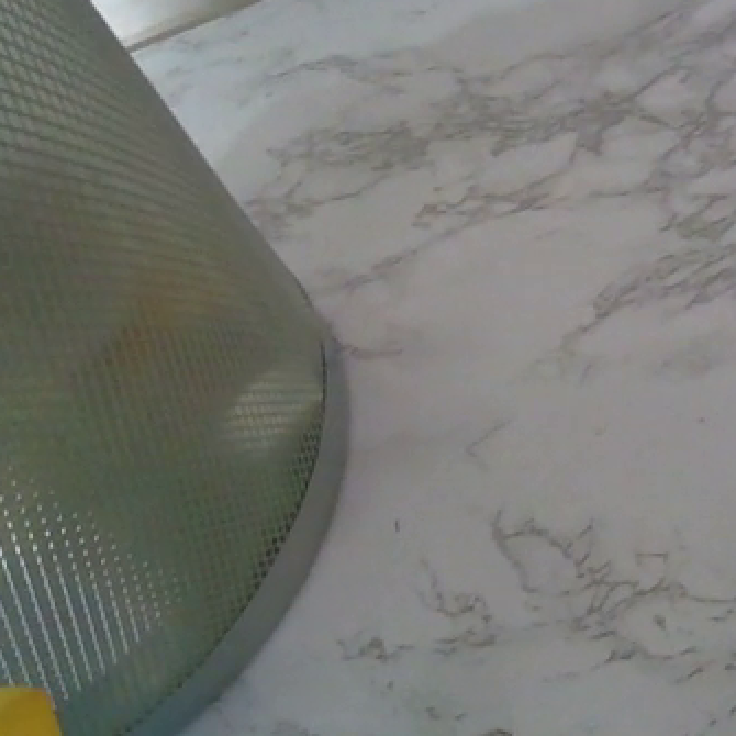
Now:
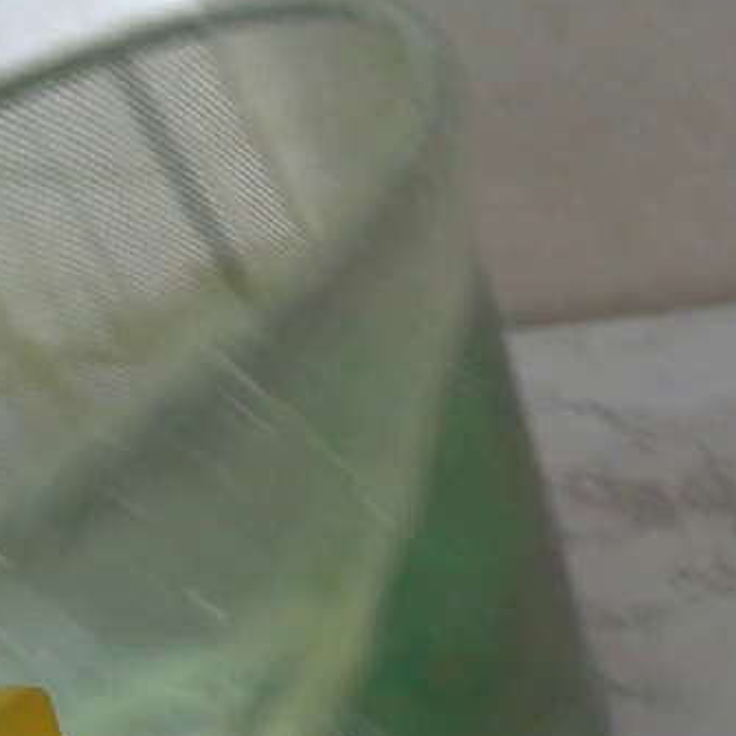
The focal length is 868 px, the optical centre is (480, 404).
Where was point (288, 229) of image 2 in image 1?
out of view
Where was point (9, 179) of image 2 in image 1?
out of view
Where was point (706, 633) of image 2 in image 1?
[458, 268]
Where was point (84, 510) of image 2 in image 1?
out of view
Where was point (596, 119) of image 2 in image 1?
out of view
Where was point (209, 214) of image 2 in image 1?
out of view
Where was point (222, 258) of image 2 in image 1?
out of view
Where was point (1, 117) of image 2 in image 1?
out of view
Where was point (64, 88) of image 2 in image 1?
out of view
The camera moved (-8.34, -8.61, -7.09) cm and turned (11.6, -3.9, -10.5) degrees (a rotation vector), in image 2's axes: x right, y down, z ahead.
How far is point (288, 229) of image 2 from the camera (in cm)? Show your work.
Same point in image 1: out of view, so can't triangulate
Depth by eye: about 32.8 cm
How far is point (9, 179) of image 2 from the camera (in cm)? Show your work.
Same point in image 1: out of view, so can't triangulate
Depth by eye: about 31.1 cm
